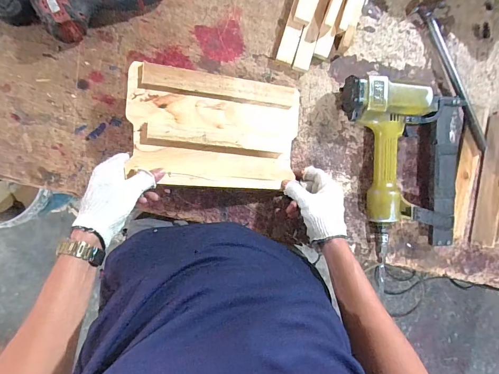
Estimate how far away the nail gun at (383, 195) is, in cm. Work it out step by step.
Edges: (431, 88), (432, 244)
Actual size ≈ 28.9 cm
Apparent size = √((432 - 431)² + (244 - 88)²) = 156 px
Focal length ≈ 320 px
Distance from the camera = focal length × actual size / apparent size = 320 × 28.9 / 156 = 59.3 cm
